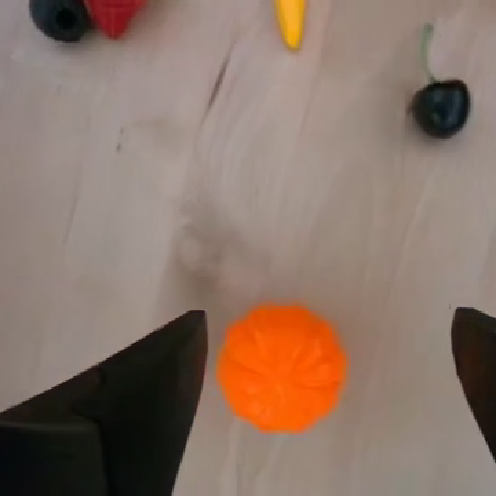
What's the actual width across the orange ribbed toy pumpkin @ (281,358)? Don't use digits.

Two inches.

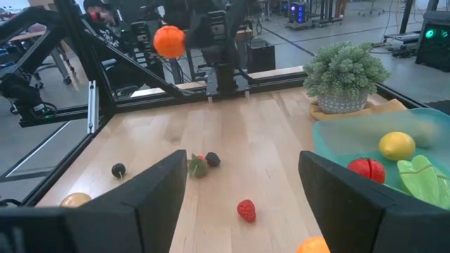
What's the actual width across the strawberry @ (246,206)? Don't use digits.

One inch.

